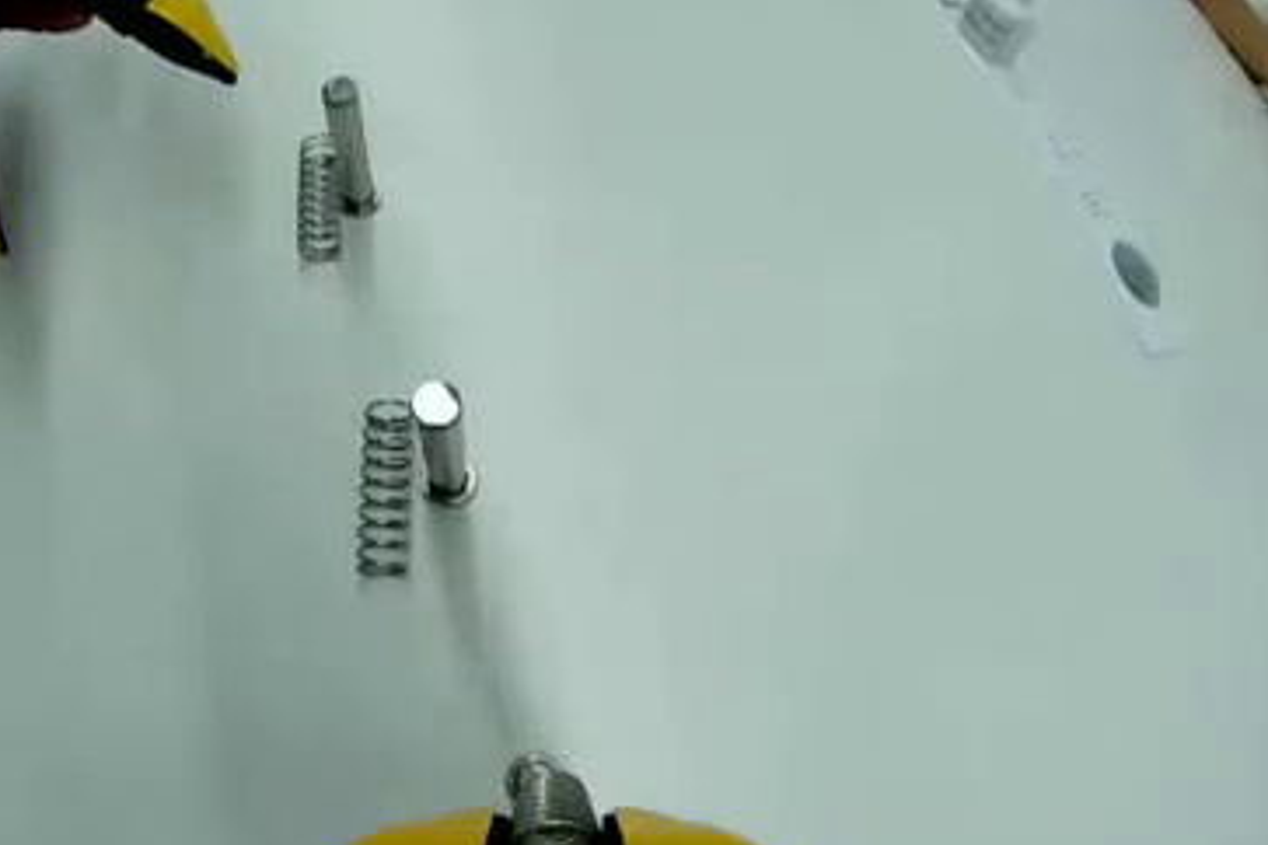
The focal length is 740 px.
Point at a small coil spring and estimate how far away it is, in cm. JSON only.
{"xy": [385, 445], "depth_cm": 22.2}
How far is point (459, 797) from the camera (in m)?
0.19
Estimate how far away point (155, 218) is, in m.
0.24
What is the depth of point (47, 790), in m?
0.17
